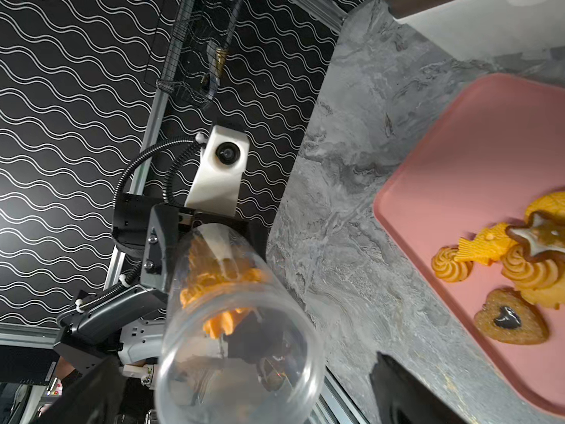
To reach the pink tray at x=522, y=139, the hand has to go right.
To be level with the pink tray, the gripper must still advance 9.2 inches.
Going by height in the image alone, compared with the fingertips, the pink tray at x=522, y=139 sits higher.
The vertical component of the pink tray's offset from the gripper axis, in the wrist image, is 1.6 inches up.
